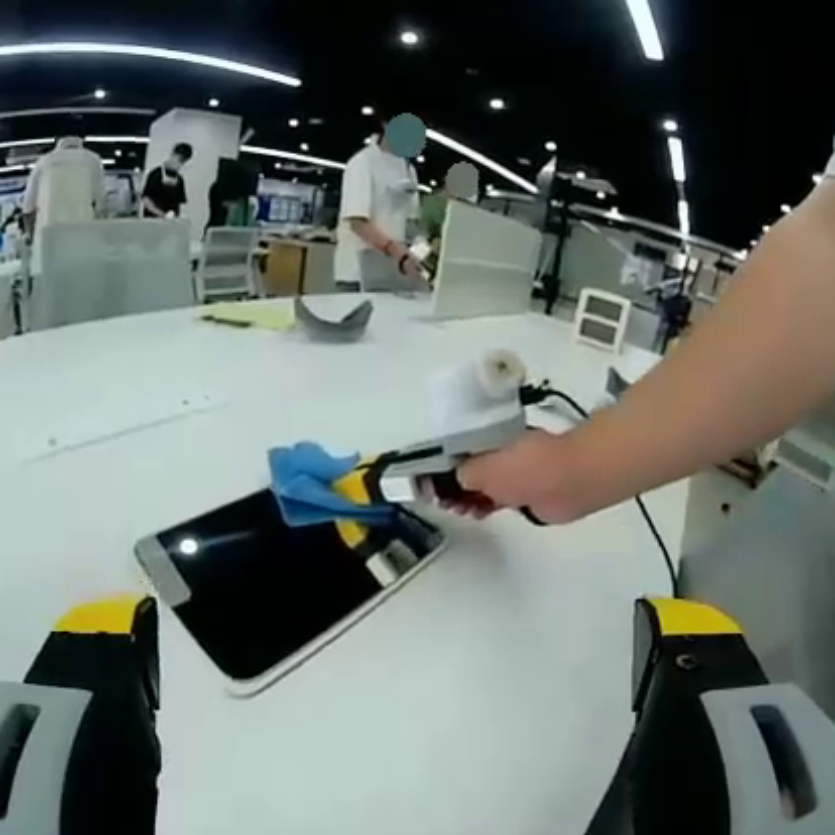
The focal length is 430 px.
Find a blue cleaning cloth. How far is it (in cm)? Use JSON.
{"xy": [305, 470], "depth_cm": 40.0}
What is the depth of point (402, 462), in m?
0.37
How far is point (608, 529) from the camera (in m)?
0.42
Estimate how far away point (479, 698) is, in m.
0.23
